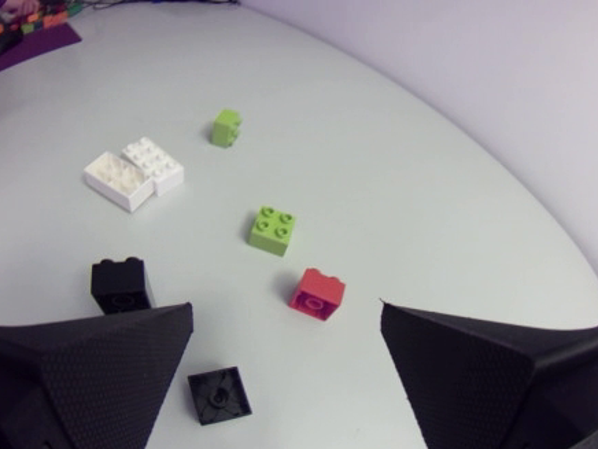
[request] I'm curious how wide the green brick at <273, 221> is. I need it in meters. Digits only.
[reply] 0.031
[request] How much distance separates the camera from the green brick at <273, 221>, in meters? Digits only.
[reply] 0.258
